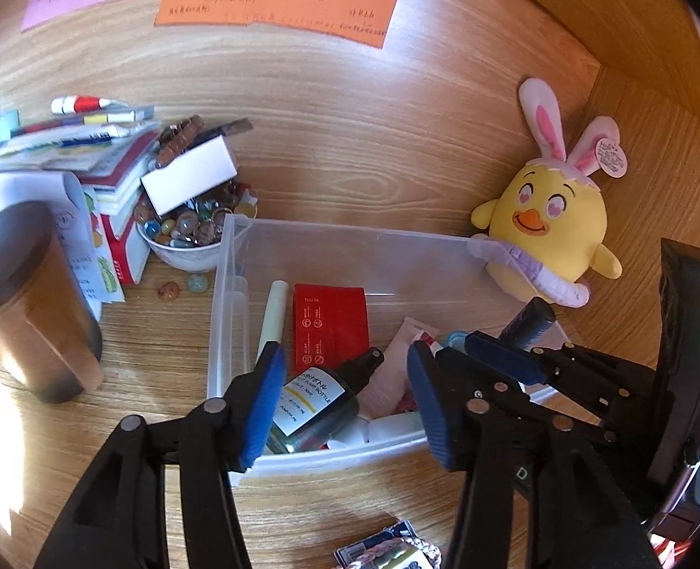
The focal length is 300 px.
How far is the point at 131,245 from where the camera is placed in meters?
0.189

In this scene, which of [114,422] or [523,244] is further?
[523,244]

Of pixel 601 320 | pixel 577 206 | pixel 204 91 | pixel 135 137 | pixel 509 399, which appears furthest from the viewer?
pixel 601 320

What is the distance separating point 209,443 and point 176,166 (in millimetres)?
195

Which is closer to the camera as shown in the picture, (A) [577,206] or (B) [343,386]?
(B) [343,386]

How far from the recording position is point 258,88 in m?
0.216

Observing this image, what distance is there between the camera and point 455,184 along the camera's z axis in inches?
13.66

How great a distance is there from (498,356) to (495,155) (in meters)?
0.281

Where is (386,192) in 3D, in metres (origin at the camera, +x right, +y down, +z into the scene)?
(0.042, -0.106, 0.333)

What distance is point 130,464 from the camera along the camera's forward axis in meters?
0.049

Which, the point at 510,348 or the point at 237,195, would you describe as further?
the point at 237,195

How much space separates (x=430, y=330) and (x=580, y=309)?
10.45 inches

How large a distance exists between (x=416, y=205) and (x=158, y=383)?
33.3 centimetres

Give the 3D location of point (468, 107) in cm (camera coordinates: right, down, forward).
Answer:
(13.3, -19.6, 27.1)

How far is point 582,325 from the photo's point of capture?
325mm

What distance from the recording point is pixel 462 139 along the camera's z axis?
0.301 m

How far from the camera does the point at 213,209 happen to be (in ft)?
0.722

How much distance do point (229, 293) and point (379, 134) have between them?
224mm

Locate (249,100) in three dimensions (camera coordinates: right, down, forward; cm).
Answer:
(-9.1, -16.6, 22.1)

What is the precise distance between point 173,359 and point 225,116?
0.214m

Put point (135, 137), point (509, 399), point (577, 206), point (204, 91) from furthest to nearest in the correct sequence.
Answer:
1. point (577, 206)
2. point (204, 91)
3. point (135, 137)
4. point (509, 399)

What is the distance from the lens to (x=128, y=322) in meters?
0.192

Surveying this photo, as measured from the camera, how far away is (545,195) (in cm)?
26.7
